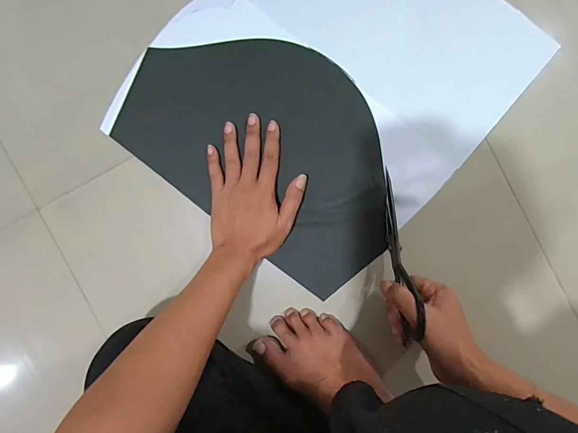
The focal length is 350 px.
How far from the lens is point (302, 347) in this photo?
18.50 inches

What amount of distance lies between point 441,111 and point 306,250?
0.845 feet

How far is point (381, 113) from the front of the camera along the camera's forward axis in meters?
0.464

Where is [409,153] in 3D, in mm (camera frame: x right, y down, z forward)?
(162, -84, 466)

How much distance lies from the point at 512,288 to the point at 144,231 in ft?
1.697

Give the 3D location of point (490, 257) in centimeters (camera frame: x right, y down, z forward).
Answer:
(27.9, 5.7, 48.0)

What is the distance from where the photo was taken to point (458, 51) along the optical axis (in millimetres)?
452

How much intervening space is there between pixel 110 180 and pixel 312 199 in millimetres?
284

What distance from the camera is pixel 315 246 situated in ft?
1.561

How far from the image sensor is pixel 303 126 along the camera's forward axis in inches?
18.66

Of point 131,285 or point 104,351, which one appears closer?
point 104,351

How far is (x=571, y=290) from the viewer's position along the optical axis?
1.544 ft

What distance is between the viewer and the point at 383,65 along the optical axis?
1.510ft

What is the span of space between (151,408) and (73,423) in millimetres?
52

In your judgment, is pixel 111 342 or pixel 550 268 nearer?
pixel 111 342

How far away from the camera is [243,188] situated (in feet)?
1.492

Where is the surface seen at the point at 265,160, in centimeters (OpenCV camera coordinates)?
(-3.1, -7.5, 46.1)

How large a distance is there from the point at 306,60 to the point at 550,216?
0.390 m

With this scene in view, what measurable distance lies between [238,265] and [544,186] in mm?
421

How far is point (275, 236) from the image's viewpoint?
45.2cm
